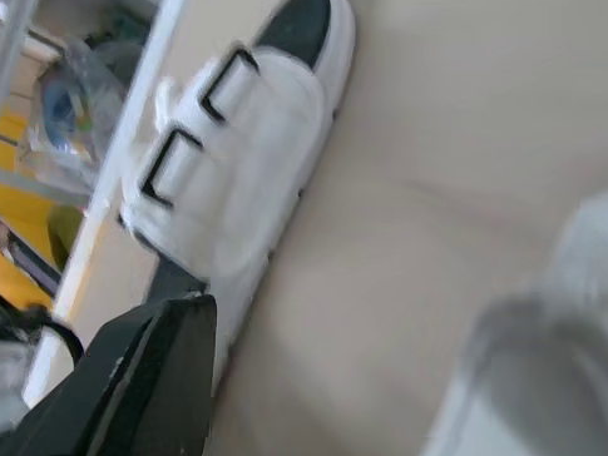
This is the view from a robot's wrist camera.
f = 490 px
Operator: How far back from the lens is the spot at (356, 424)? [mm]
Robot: 166 mm
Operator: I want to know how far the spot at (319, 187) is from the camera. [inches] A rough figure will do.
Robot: 9 in
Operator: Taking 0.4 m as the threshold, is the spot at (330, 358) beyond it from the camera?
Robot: no
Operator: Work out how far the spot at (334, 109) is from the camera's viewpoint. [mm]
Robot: 230 mm
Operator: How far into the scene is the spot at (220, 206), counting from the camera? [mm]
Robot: 214 mm
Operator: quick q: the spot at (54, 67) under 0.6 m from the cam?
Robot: no
